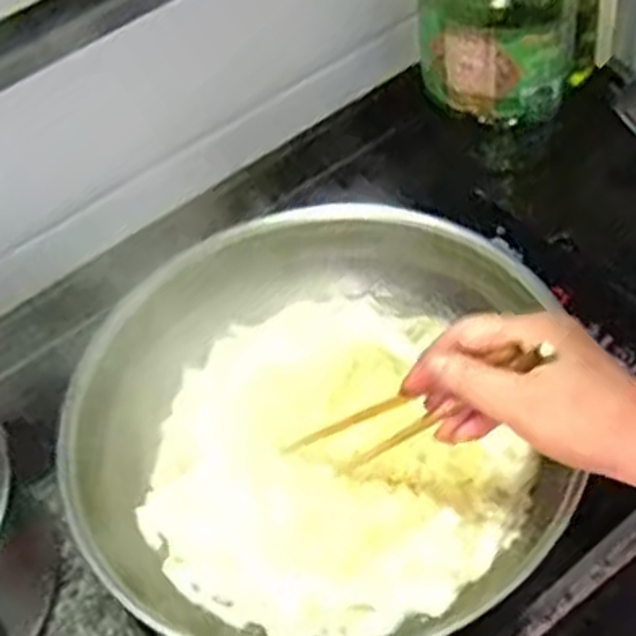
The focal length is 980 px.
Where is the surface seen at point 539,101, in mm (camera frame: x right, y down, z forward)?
(200, -195, 884)

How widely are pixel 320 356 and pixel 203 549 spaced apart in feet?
0.54

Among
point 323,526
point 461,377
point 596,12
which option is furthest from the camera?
point 596,12

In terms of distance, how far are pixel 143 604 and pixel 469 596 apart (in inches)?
7.52

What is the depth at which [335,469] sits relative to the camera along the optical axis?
642 mm

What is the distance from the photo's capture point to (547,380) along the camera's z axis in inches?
18.25

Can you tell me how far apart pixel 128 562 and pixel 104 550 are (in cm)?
1.9

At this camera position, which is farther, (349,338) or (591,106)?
(591,106)

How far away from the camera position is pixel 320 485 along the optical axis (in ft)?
2.09

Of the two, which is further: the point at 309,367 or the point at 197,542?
the point at 309,367

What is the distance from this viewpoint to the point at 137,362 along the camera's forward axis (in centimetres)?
70.3

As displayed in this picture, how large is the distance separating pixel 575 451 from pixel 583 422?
0.051 ft

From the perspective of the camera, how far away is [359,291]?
0.73 meters

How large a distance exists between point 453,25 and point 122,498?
0.48 meters

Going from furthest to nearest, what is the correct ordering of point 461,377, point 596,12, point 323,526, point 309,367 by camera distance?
point 596,12 > point 309,367 > point 323,526 > point 461,377

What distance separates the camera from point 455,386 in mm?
491

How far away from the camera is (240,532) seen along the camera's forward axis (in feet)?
2.06

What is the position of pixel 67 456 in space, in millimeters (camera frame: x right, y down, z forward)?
(-149, 83, 597)

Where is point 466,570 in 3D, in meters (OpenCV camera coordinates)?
(0.091, 0.155, 0.589)

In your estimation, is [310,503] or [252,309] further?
[252,309]

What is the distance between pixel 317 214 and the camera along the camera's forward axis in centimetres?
70.1

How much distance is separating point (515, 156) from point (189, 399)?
18.42 inches

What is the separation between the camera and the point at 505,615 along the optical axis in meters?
0.66
